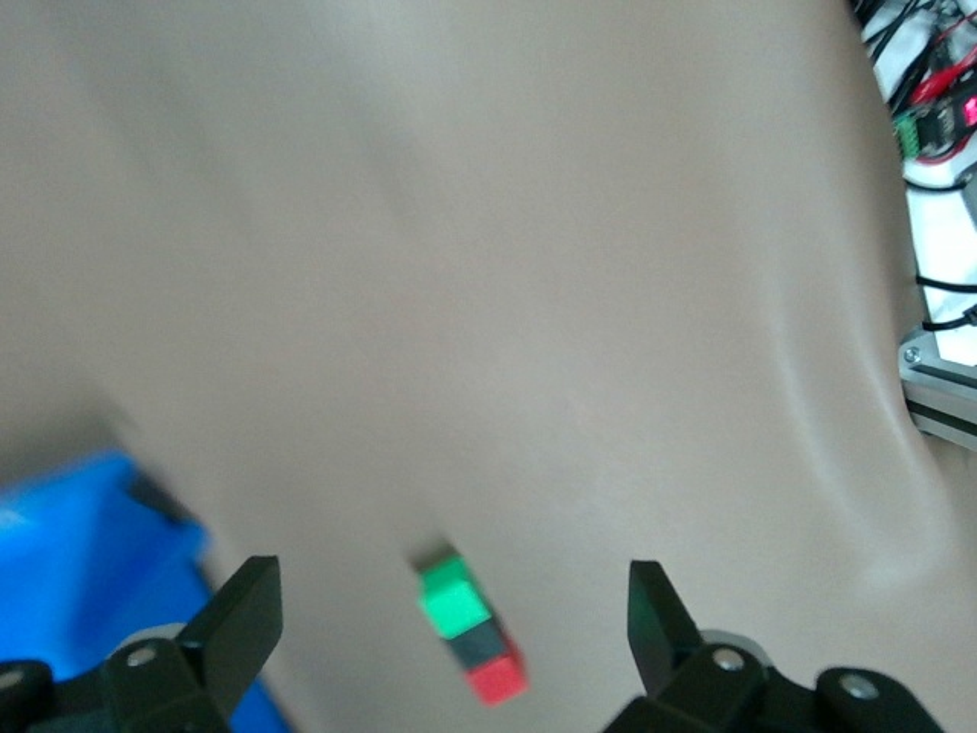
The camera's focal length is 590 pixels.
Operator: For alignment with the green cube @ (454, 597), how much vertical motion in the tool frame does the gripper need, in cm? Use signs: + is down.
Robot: 12.3
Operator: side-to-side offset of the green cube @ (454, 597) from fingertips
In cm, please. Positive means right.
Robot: -1.8
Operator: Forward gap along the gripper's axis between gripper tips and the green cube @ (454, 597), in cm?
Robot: 25.3
